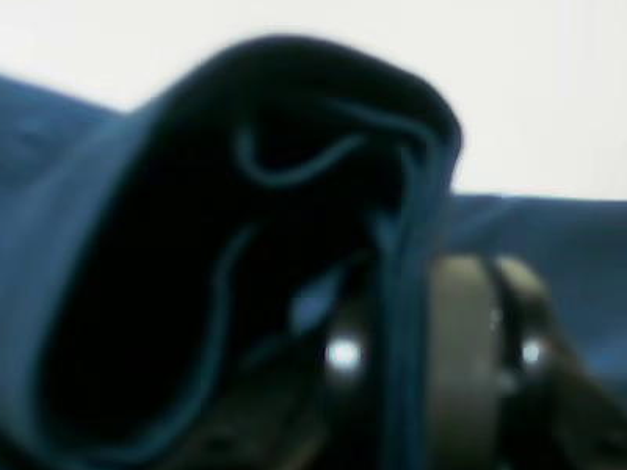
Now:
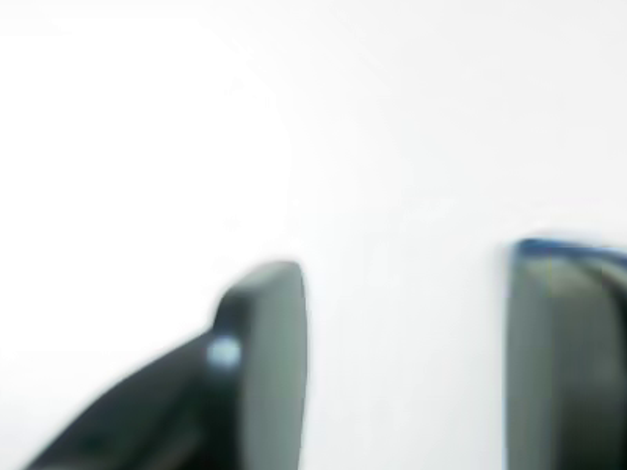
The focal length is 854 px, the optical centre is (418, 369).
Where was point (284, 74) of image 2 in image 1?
out of view
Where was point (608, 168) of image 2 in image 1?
[125, 44]
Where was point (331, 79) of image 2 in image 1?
out of view
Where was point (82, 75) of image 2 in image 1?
out of view
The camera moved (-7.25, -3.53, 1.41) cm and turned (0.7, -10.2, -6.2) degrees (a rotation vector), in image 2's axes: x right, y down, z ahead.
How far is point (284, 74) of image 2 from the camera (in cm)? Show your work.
Same point in image 1: out of view, so can't triangulate
Estimated depth ≈ 19.9 cm
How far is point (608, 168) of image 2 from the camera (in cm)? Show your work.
Same point in image 1: (125, 44)
Lens distortion: small
Corrected for the turn = (125, 44) rotated by (-0.7, 10.2, 6.2) degrees = (321, 48)
Disparity in x = 321 − 608 = -287 px
Pixels from centre = 321 − 418 = -97 px
Depth = (focal length × move right − pixels from centre × move ahead) / disparity = (854 × (-7.25) − (-97) × 1.41) / (-287) = (-6191.5 − (-136.77)) / (-287) = -6054.73 / (-287) = 21.1 cm
